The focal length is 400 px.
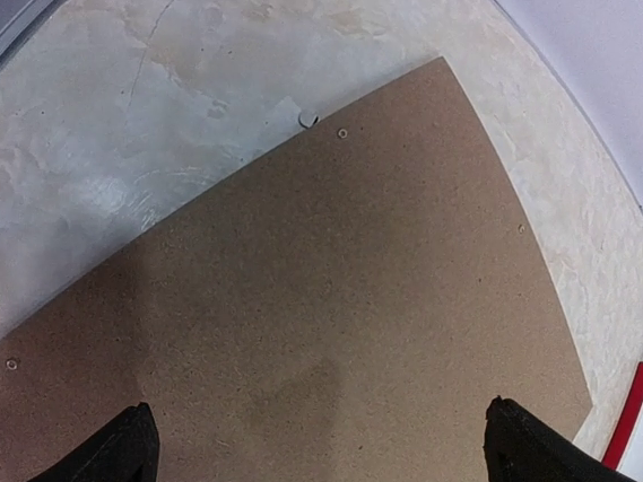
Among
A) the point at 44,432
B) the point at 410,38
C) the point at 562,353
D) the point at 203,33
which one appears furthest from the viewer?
the point at 562,353

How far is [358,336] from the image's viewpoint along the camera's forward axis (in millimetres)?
175

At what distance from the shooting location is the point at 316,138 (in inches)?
6.79

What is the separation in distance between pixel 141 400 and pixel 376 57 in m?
0.196

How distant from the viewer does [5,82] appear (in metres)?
0.119

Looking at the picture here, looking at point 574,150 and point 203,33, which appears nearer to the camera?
point 203,33

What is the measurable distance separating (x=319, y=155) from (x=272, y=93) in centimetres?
3.5

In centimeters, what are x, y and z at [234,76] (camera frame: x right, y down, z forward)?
(-3.8, -7.2, 16.2)

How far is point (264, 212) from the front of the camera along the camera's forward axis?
16.1cm

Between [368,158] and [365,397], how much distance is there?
11.2 centimetres

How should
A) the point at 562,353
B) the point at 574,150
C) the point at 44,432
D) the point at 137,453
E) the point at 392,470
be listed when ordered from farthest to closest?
1. the point at 574,150
2. the point at 562,353
3. the point at 392,470
4. the point at 44,432
5. the point at 137,453

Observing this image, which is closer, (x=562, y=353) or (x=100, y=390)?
(x=100, y=390)

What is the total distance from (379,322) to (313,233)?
0.170 feet

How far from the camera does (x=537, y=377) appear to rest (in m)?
0.233

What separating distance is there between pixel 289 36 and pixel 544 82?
21.4 cm

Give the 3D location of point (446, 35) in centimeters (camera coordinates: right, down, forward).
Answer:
(8.0, -12.9, 22.0)

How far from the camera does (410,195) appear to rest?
0.194 m

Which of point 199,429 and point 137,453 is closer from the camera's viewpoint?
point 137,453

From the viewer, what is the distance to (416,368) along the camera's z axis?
0.188 metres

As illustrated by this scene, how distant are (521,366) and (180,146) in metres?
0.231

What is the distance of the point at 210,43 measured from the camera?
15.8 cm

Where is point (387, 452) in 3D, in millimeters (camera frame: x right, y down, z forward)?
(33, 105, 179)

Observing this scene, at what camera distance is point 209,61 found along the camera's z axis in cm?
15.8
